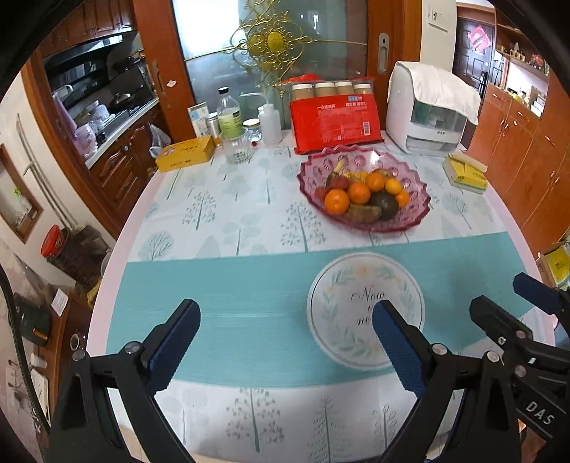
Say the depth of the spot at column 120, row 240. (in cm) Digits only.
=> 45.6
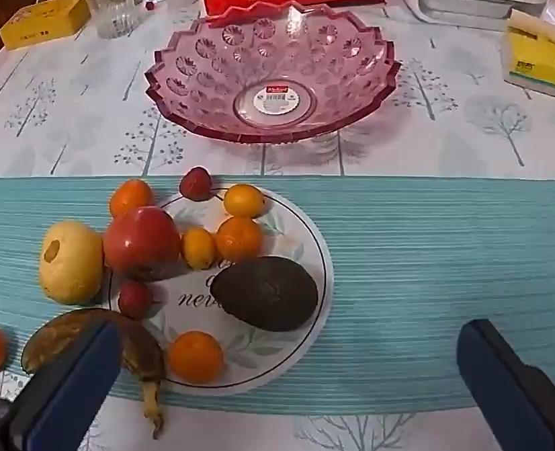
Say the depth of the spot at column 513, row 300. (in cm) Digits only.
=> 31.5
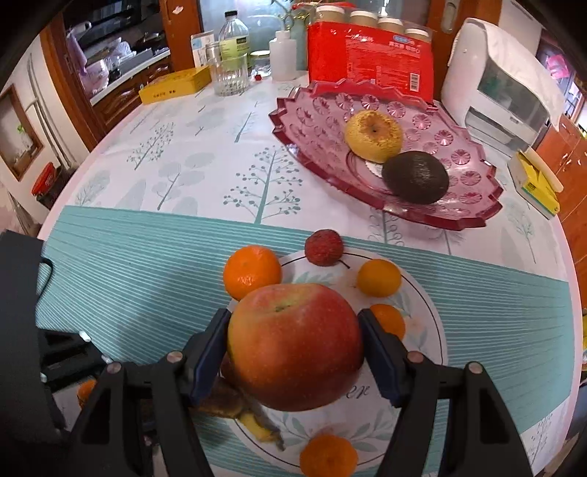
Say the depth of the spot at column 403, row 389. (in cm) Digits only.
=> 5.9
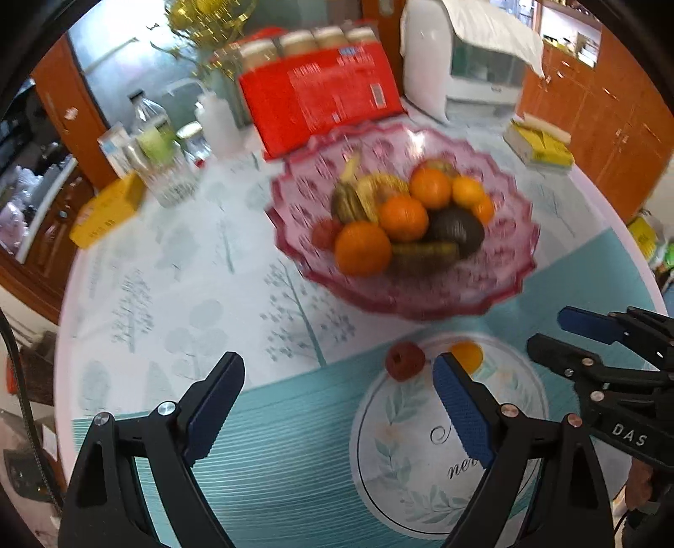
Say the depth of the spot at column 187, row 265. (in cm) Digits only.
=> 29.2
